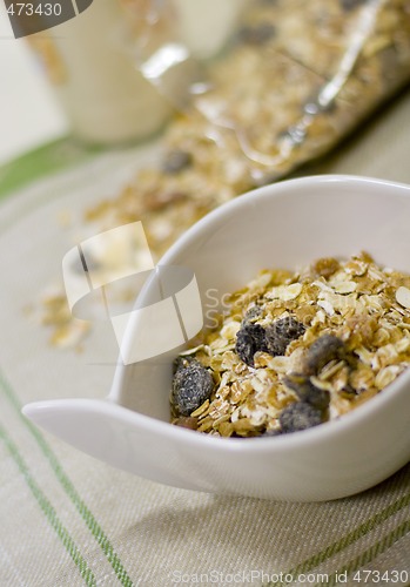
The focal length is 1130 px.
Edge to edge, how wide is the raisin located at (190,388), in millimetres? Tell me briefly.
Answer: It's about 10 millimetres across.
